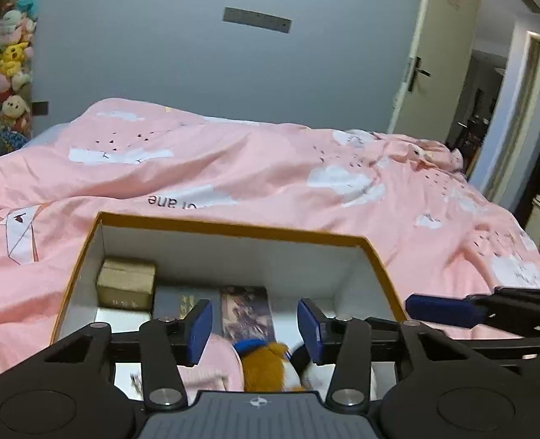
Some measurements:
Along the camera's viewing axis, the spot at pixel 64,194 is 412 mm out.
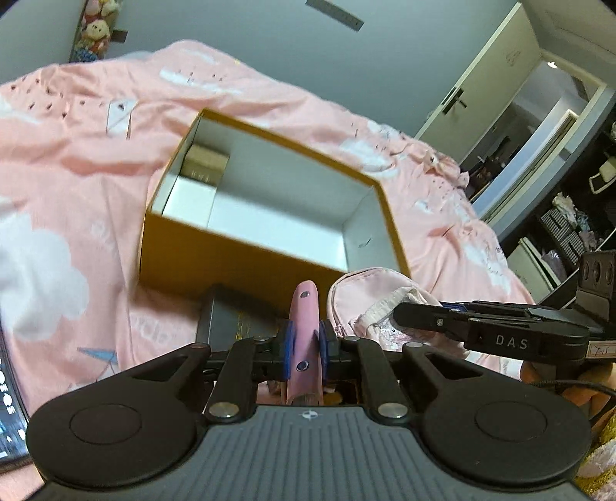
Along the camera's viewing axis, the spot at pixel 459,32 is 1469 mm out.
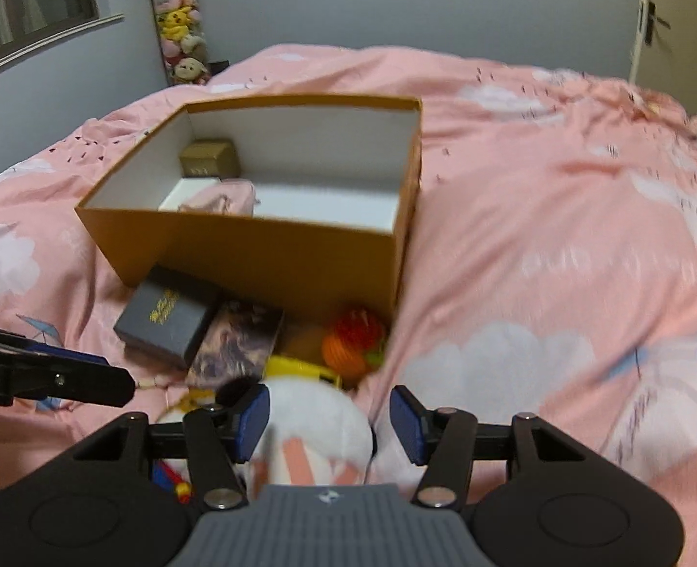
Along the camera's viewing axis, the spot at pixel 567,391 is 136 mm out.
